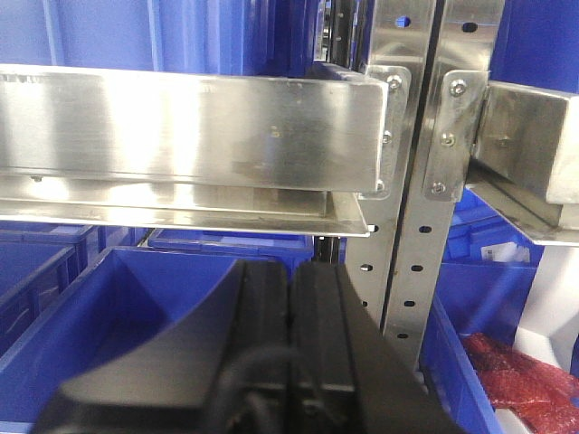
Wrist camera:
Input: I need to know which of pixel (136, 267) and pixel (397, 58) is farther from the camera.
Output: pixel (136, 267)
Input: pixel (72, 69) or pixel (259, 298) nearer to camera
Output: pixel (259, 298)
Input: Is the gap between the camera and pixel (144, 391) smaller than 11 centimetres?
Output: yes
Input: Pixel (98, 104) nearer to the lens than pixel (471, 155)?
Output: yes
